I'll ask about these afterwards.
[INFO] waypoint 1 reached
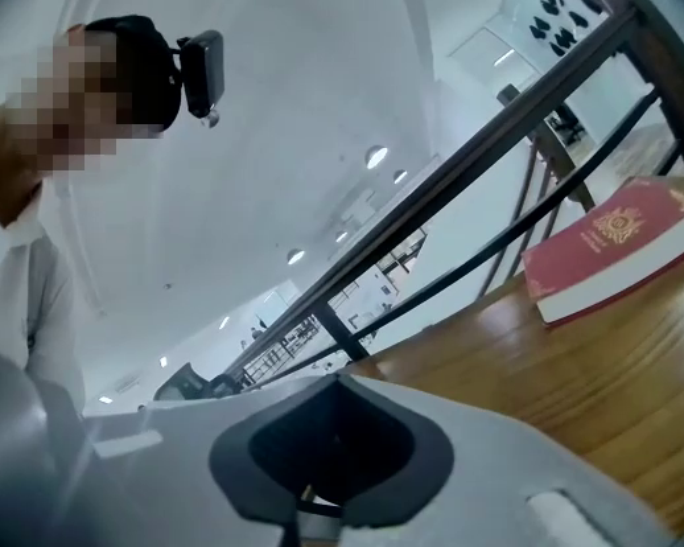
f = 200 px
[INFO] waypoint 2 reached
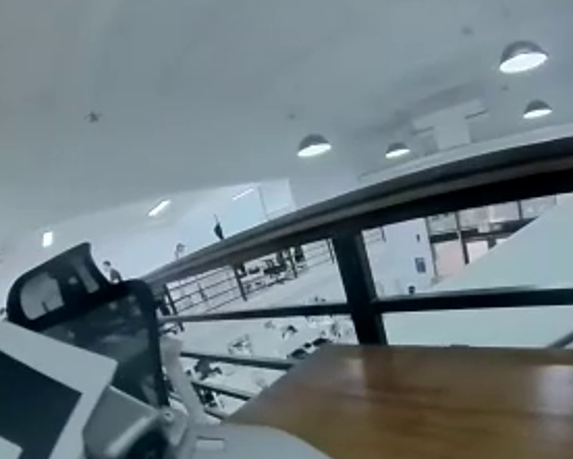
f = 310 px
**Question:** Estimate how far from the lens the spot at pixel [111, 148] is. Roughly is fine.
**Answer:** Approximately 13 feet.

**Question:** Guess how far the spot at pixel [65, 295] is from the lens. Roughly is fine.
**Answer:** Approximately 3 feet.

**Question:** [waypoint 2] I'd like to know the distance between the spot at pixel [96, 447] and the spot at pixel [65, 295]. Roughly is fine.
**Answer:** Approximately 3 feet.

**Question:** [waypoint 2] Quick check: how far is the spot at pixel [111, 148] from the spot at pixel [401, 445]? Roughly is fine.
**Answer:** Approximately 15 feet.

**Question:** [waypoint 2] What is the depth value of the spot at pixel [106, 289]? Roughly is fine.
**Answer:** Approximately 3 feet.

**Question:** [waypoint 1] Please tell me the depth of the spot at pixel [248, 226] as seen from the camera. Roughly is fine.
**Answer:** Approximately 13 feet.

